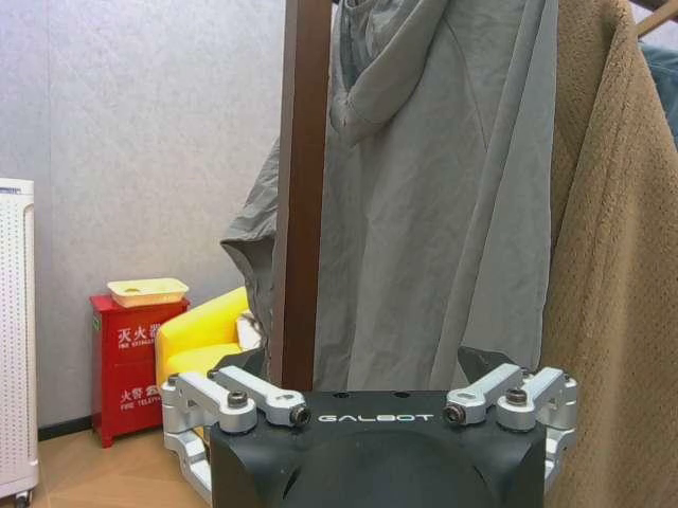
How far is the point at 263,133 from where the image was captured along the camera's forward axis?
2.170 m

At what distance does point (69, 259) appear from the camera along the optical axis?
5.573 feet

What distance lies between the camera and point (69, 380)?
1.577m

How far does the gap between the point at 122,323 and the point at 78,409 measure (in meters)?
0.381

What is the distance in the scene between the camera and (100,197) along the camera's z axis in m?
1.751

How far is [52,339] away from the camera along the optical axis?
61.76 inches

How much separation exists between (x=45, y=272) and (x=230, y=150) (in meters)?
0.964

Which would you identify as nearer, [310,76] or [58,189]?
[310,76]

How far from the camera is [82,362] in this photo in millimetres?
1601

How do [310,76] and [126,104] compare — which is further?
[126,104]

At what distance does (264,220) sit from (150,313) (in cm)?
118.4

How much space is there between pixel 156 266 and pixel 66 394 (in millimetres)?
621

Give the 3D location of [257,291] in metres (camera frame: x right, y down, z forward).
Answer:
(-0.144, 0.056, 0.728)

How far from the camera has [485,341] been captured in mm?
274

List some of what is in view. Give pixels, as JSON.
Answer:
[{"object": "grey hoodie", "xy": [445, 212]}]

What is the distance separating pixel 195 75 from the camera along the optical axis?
192.4 centimetres

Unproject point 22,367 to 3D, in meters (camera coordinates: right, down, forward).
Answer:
(-0.884, 0.301, 1.151)
